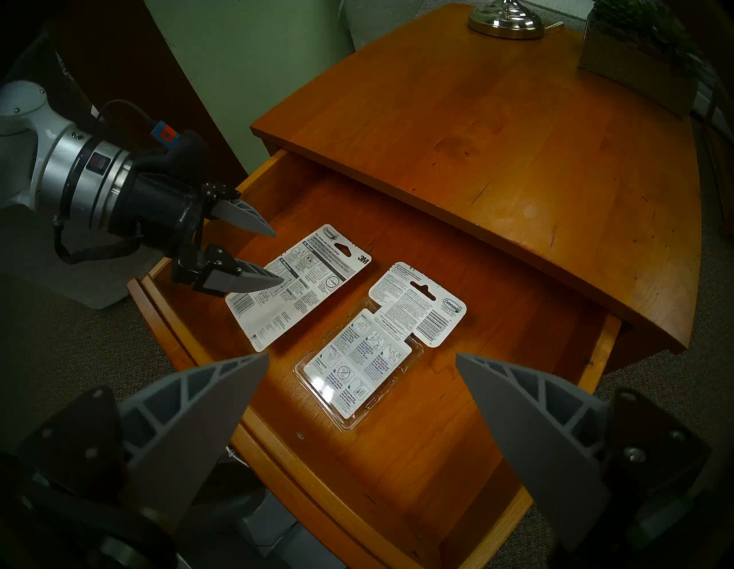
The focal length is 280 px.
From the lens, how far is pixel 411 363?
0.30 meters

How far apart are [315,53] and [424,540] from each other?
3.658ft

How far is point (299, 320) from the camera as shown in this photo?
0.31 m

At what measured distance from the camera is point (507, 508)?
0.539ft

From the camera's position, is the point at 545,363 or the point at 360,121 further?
the point at 360,121

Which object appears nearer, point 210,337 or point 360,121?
point 210,337

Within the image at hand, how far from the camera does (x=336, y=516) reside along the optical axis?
7.06 inches

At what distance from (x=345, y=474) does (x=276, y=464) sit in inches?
3.01

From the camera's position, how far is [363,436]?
0.27 meters

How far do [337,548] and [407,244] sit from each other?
0.32 meters

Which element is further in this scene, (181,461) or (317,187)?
(317,187)

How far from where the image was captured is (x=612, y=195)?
231 millimetres

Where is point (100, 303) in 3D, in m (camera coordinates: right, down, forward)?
(-1.130, 0.091, 1.031)

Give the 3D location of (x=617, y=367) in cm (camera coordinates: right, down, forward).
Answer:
(27.3, 9.1, 25.2)

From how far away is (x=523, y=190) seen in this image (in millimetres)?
250

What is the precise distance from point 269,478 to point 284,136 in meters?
0.38

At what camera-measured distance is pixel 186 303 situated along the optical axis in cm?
36.0
